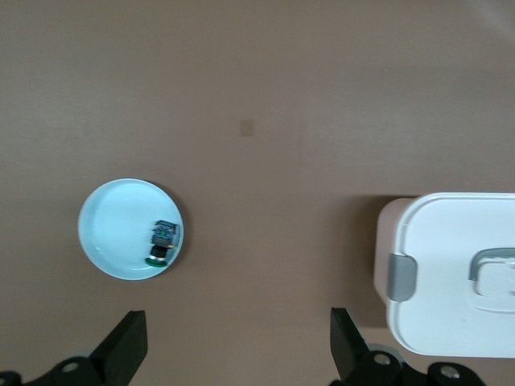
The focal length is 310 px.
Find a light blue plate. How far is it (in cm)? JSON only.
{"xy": [121, 212], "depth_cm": 56.8}
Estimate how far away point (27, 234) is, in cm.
57.5
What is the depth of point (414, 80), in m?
0.55
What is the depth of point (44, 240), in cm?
57.6
